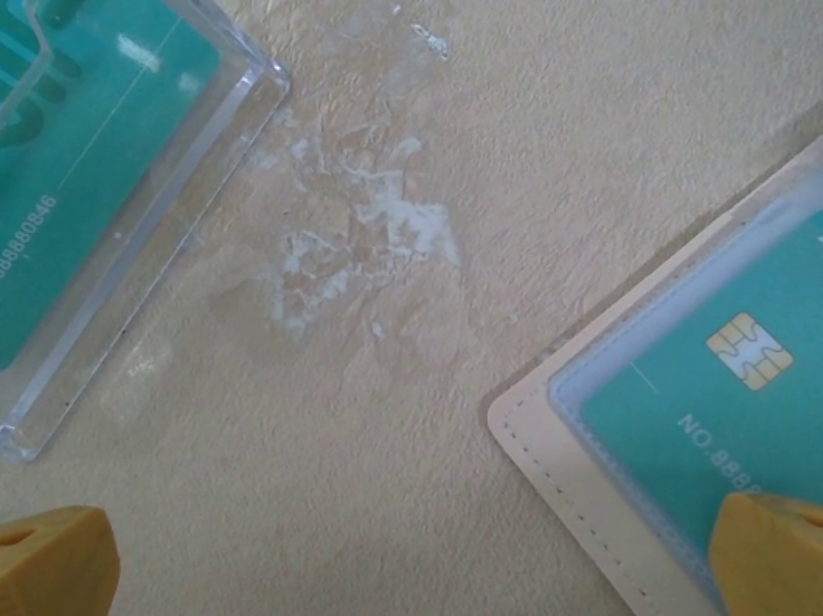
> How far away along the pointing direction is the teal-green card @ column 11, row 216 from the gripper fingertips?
47 mm.
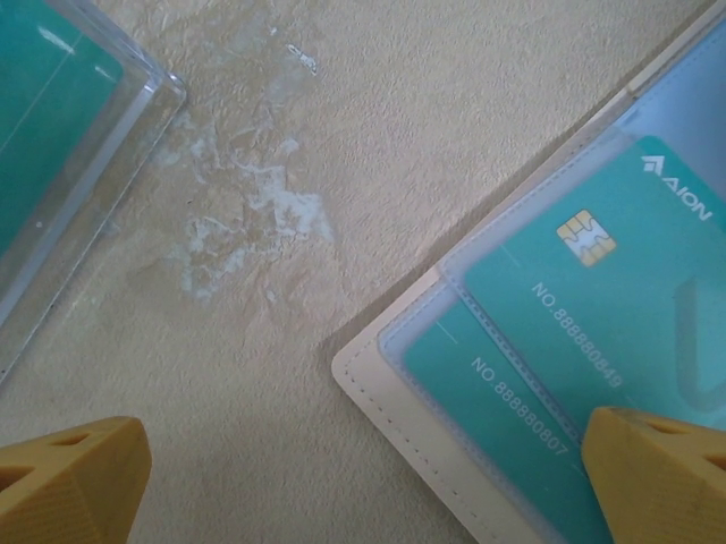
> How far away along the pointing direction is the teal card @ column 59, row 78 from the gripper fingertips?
45 mm.
